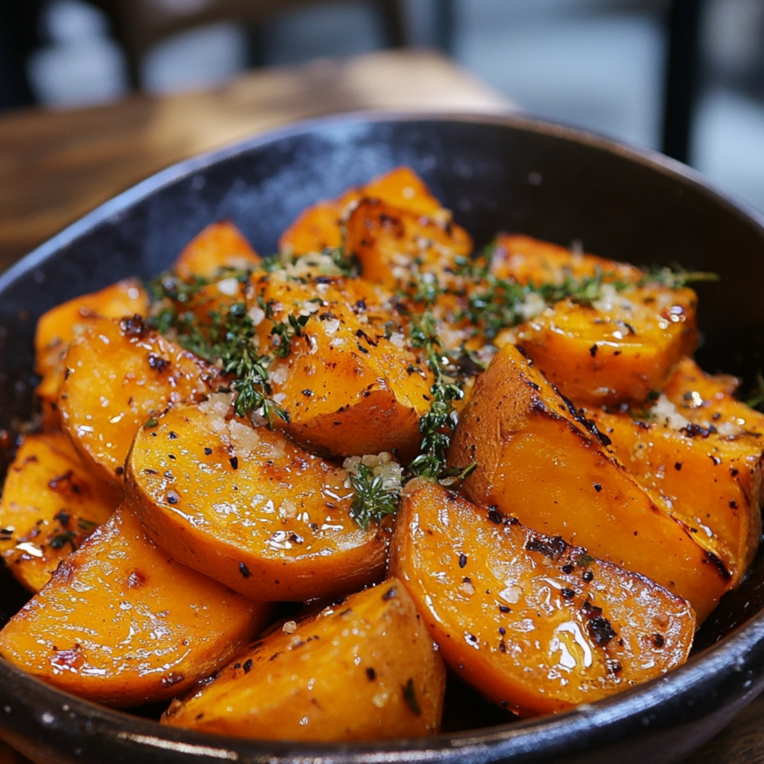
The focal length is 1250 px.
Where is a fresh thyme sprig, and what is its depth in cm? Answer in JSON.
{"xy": [439, 402], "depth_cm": 24.5}
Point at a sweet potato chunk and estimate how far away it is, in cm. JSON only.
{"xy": [530, 607], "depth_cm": 22.2}
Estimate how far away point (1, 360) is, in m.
0.307
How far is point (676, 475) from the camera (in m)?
0.252
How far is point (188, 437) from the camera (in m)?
0.242
